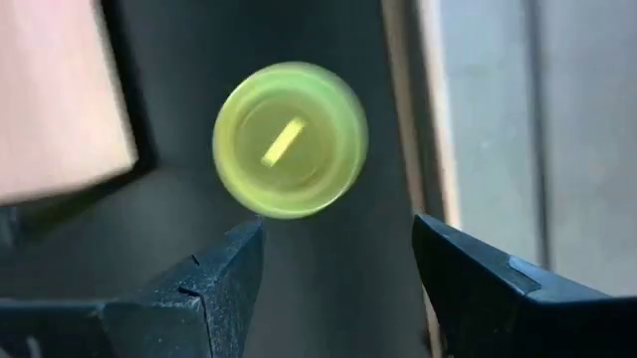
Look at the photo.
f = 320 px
- What's the 3D distance the point at (149, 240) to the point at (114, 154)?
- 8.4 centimetres.
- What's the range from the camera to the point at (114, 154)?
- 22.5 centimetres.
- From where this photo was taken, how far away is the point at (170, 255)?
- 28.0 centimetres.
- The point at (564, 231): more than 300 centimetres from the lens or not? Answer yes or no.
- No.
- Depth check: which is nearer the camera, the point at (478, 334) or the point at (149, 240)?
- The point at (478, 334).
